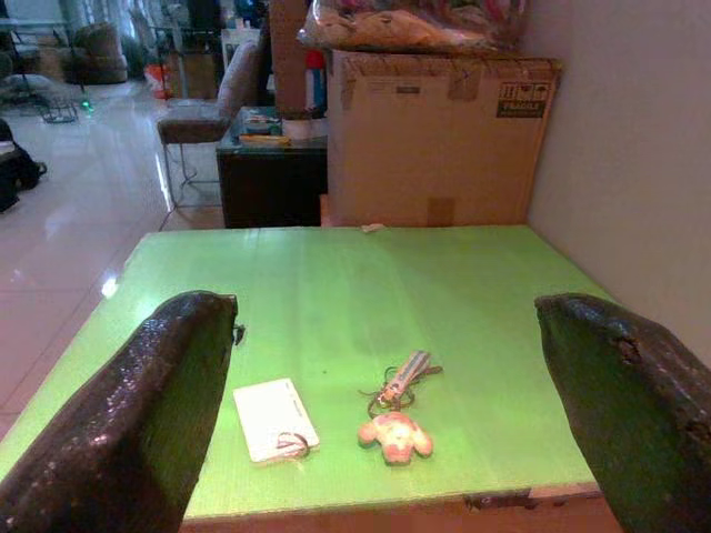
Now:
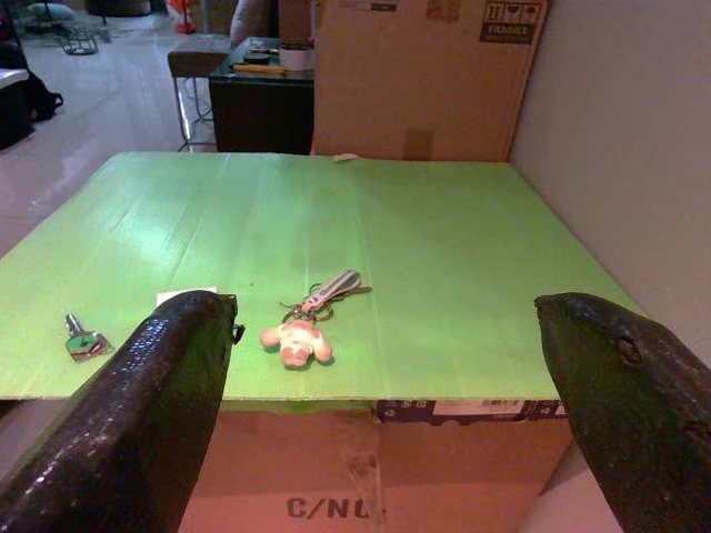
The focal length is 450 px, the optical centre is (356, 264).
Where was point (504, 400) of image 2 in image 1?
hidden
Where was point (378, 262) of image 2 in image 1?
[438, 338]
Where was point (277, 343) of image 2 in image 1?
[374, 439]
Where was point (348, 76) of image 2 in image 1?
[374, 151]
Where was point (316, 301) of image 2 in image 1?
[397, 387]
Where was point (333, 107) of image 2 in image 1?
[360, 180]
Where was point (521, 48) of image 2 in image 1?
[534, 121]
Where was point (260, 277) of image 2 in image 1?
[329, 363]
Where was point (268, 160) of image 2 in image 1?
[297, 234]
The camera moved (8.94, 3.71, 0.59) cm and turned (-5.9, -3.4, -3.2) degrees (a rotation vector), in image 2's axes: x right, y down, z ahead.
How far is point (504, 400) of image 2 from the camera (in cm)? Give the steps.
In image 1: hidden, so can't triangulate
Depth ~ 33.3 cm
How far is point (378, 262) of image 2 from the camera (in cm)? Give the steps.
In image 1: (438, 338)
Lens distortion: small
With the camera's turn undone = (438, 338) rotated by (5.9, 3.4, 3.2) degrees = (462, 297)
Parallax in x = 462 - 378 = 84 px
Pixels from centre = 462 - 356 = 106 px
Depth = (focal length * move right - pixels from centre * move ahead) / parallax = (450 * 8.94 - 106 * 0.59) / 84 = (4023 - 62.54) / 84 = 3960.46 / 84 = 47.1 cm
